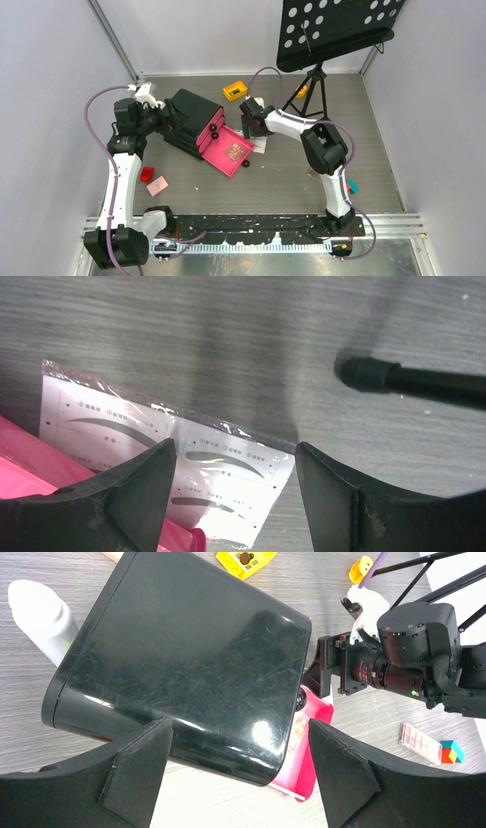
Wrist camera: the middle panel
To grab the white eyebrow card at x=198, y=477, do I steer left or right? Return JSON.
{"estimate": "left"}

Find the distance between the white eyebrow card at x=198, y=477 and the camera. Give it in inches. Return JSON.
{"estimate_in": 6.3}

